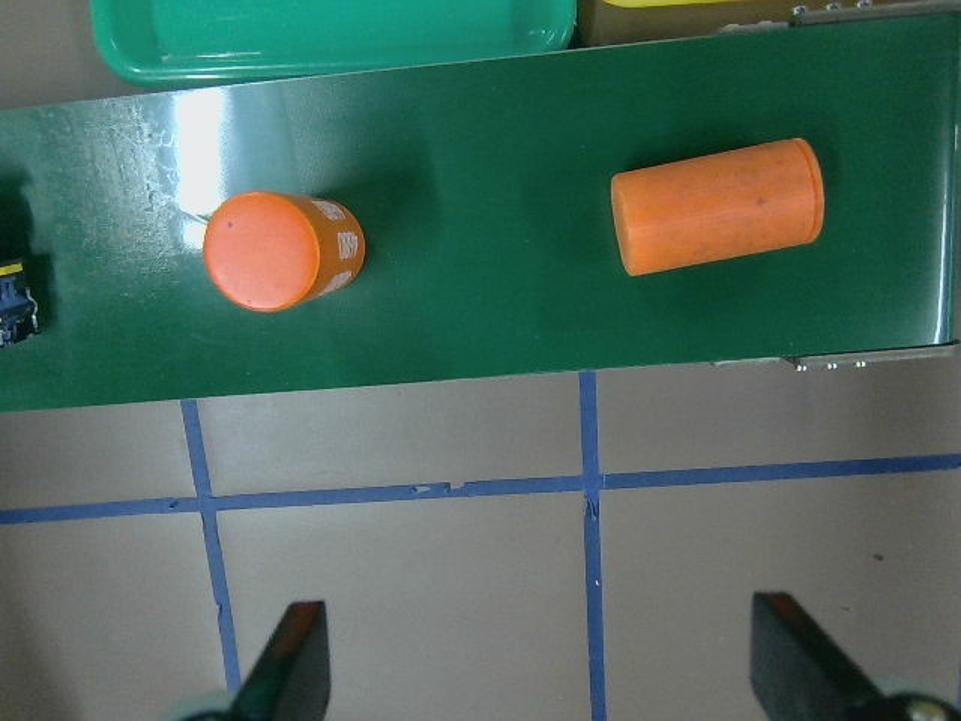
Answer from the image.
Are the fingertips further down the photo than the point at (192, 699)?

No.

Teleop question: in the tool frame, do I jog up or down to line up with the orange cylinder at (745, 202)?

It's up in the gripper's frame.

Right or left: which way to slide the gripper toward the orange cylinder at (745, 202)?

That's right.

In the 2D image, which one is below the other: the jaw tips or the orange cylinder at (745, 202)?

The jaw tips appear below the orange cylinder at (745, 202) in the 2D image.

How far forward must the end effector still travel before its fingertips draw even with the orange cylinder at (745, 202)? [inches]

Roughly 5.5 in.

